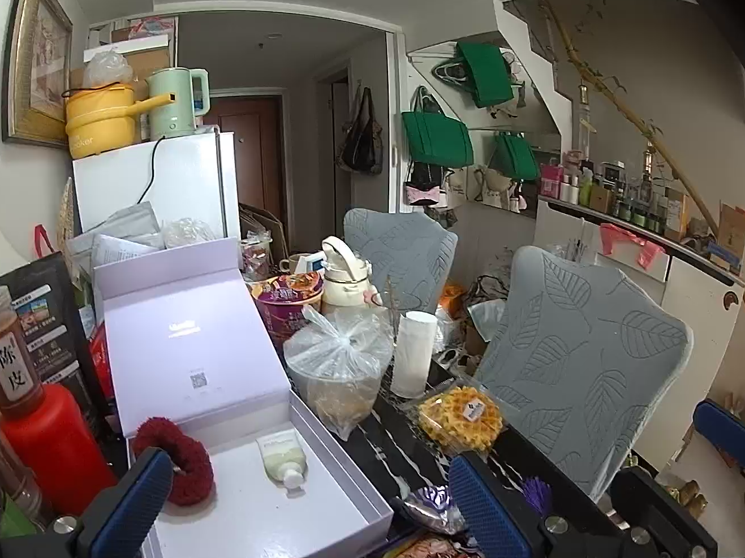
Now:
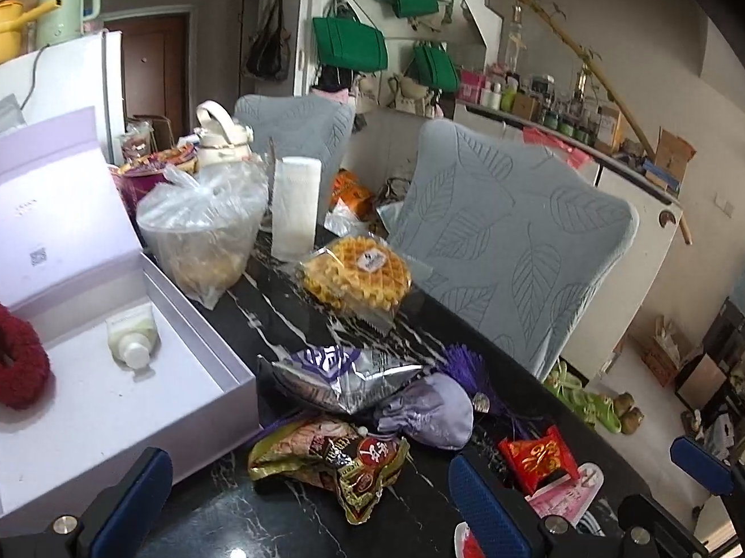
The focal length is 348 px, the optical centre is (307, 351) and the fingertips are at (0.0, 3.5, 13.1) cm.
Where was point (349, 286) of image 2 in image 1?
[456, 433]
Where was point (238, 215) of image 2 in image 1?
[374, 370]
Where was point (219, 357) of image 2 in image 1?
[363, 491]
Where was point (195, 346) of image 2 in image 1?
[339, 476]
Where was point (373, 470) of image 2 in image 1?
out of view
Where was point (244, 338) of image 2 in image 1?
[372, 467]
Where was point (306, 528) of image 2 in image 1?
out of view
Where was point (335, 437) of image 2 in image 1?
[442, 553]
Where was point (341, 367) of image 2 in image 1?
[448, 503]
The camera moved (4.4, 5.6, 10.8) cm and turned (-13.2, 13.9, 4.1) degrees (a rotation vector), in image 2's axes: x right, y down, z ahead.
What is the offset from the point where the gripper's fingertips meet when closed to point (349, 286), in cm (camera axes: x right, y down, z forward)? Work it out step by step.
Same point in image 1: (456, 433)
Lens distortion: too large to triangulate
Depth by eye ≈ 32.8 cm
Right of the camera ≈ 4.1 cm
Down from the camera ≈ -6.2 cm
Offset = (right, down, depth) − fingertips = (4.1, -6.2, 32.8) − (0.0, 3.5, 13.1) = (4.1, -9.7, 19.7) cm
Between the fingers? no
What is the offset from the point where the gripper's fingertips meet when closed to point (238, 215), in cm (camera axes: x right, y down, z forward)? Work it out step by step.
Same point in image 1: (374, 370)
Lens distortion: too large to triangulate
Depth by eye ≈ 32.6 cm
Right of the camera ≈ -6.9 cm
Down from the camera ≈ -13.7 cm
Offset = (right, down, depth) − fingertips = (-6.9, -13.7, 32.6) − (0.0, 3.5, 13.1) = (-6.9, -17.2, 19.5) cm
Between the fingers? no
